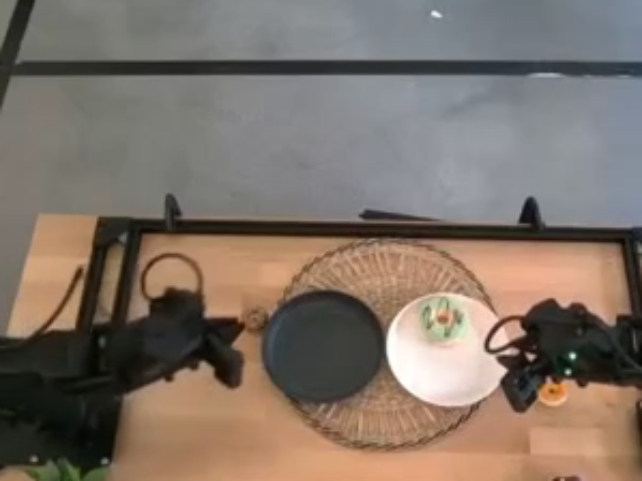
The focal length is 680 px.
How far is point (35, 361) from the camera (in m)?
0.793
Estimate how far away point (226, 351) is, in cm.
89.5
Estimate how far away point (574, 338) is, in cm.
78.9
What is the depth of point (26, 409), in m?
0.895
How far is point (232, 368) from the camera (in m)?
0.891
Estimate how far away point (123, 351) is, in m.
0.812
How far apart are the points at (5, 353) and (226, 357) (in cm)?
25.6
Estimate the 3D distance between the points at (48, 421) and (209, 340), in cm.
24.0
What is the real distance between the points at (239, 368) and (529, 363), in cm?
39.0
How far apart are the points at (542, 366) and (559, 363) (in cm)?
3.1
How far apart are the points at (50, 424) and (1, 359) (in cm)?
16.9
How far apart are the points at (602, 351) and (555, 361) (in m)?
0.101
